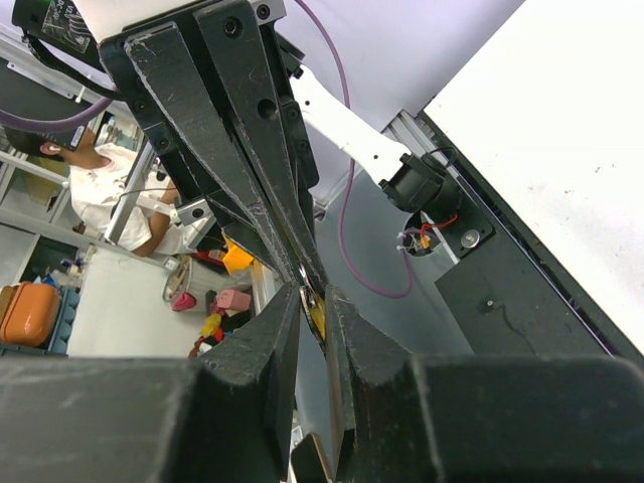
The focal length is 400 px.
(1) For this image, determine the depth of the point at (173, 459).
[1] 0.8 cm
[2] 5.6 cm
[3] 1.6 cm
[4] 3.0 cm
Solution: 4
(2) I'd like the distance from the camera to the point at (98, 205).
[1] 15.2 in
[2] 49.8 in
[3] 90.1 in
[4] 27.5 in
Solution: 2
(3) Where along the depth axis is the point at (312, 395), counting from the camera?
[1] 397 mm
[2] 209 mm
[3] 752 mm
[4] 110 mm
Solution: 3
